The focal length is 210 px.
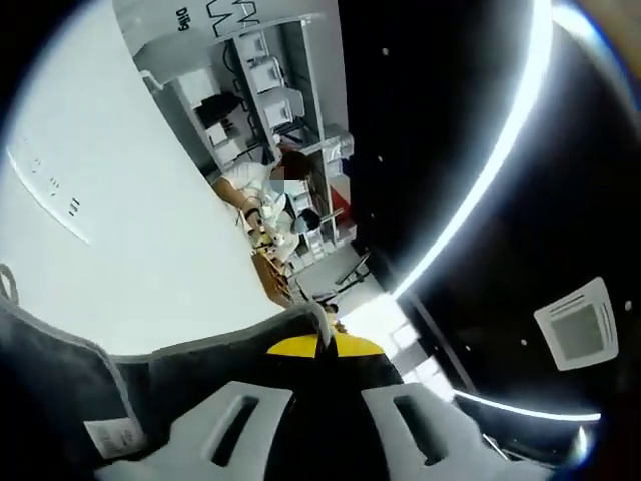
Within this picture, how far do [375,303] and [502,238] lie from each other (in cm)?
419.9

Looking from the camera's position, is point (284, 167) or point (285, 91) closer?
point (284, 167)

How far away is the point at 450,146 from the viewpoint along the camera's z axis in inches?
72.80

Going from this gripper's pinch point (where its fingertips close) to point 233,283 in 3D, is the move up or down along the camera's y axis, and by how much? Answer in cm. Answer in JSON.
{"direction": "down", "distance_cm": 7.3}

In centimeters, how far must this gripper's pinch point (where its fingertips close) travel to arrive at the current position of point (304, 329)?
1.1

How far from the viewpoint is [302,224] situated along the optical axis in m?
2.043

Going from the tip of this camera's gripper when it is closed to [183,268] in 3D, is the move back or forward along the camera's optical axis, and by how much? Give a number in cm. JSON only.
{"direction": "forward", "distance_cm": 20.7}

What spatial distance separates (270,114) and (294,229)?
1.136m

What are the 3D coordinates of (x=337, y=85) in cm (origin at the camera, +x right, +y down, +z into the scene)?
(18.2, -209.9, 232.1)

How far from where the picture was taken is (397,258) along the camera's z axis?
4352mm

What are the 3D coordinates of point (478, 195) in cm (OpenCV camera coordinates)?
(140.0, -40.3, 151.8)

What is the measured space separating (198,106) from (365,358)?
2118mm

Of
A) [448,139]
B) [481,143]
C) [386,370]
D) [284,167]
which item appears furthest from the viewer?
[448,139]

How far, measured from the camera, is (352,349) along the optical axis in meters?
0.087

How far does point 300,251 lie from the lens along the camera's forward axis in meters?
4.689

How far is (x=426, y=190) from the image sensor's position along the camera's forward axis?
261.2 cm

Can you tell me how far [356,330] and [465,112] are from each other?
5369mm

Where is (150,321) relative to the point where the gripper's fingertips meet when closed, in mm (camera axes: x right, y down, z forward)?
(-206, 47, 54)

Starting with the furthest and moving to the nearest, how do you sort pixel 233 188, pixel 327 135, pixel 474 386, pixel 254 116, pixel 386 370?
pixel 474 386 → pixel 327 135 → pixel 254 116 → pixel 233 188 → pixel 386 370

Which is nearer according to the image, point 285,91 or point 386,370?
point 386,370

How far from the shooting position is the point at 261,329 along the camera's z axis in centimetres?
11.7

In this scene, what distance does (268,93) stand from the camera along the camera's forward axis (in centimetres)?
156.7

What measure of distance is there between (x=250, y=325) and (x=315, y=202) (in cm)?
351.1

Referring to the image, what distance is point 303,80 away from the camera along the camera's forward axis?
1.659 metres

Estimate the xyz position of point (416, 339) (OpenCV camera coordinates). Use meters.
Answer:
(2.609, 2.784, 5.114)

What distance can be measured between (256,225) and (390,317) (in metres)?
5.389

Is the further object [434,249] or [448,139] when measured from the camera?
[434,249]
